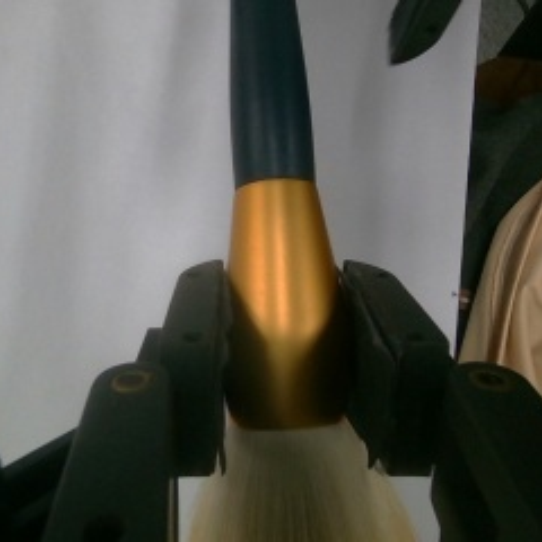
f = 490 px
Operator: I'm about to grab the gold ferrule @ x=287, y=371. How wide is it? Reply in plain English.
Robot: About 0.7 inches, judging by the image.
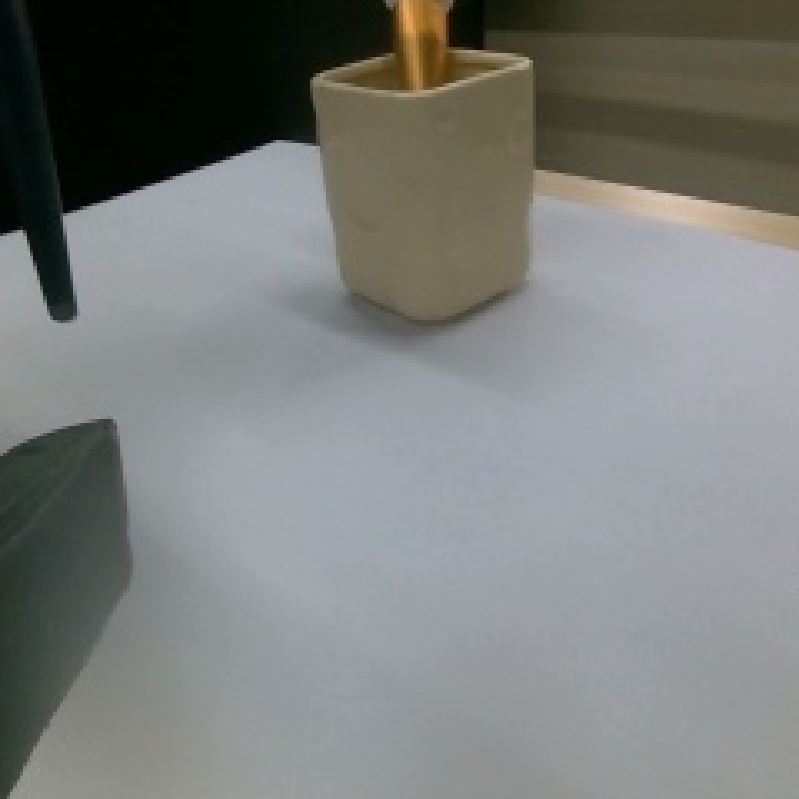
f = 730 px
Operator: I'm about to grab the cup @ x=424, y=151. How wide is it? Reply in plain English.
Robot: About 3.7 inches, judging by the image.
